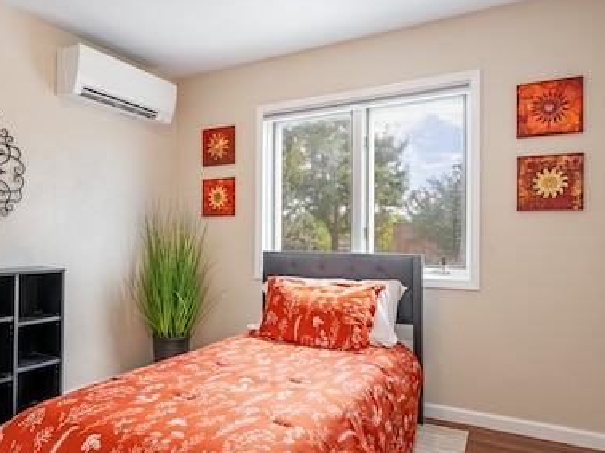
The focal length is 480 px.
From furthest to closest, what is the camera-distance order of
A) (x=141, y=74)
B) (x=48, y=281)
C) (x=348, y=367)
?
(x=141, y=74), (x=48, y=281), (x=348, y=367)

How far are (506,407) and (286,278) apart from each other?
60.4 inches

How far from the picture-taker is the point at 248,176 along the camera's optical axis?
12.6ft

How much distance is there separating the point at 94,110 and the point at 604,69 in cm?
318

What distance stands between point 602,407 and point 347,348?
4.74ft

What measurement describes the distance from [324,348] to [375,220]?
1.18 m

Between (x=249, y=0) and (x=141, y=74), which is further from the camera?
(x=141, y=74)

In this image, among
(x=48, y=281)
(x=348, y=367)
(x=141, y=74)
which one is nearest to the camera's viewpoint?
(x=348, y=367)

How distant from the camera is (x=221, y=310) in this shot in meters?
3.88

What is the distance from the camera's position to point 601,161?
2905 mm

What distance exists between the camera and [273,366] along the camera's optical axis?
2295 millimetres

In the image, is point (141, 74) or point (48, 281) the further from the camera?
point (141, 74)

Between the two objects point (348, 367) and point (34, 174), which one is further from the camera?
point (34, 174)

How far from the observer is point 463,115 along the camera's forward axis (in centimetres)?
333

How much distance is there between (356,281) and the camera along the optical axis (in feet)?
10.6

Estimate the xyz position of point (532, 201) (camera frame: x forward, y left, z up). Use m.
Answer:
(3.01, -1.31, 0.14)

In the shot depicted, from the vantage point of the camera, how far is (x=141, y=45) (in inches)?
134

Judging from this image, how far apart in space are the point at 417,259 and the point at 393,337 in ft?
1.91

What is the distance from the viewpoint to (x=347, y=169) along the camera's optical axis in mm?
3624

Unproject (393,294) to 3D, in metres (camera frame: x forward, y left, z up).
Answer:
(3.02, -0.54, -0.42)

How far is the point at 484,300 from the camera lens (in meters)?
3.11

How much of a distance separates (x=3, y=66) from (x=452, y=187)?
9.68 ft

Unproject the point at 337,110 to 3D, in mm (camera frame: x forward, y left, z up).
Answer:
(3618, -236, 849)
